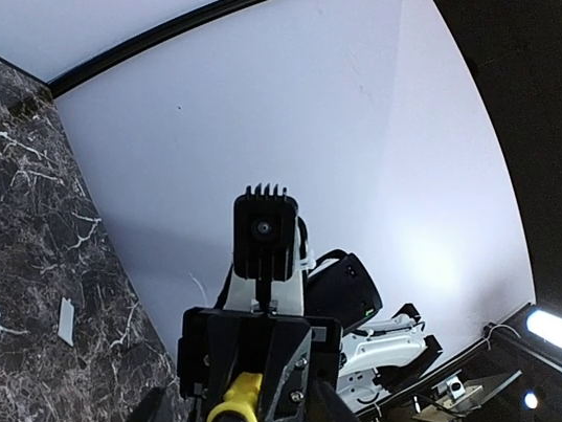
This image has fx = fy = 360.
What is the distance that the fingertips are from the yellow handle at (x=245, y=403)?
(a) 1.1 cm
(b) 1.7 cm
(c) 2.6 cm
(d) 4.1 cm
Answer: (d) 4.1 cm
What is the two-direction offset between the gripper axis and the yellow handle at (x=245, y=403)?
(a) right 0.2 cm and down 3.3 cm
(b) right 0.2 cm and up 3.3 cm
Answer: (a) right 0.2 cm and down 3.3 cm
